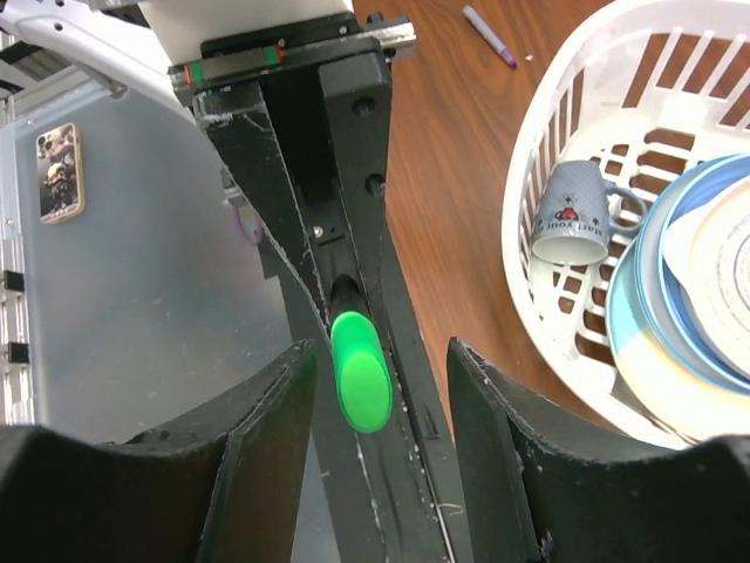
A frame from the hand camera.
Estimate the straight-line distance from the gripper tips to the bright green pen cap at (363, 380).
roughly 0.024 metres

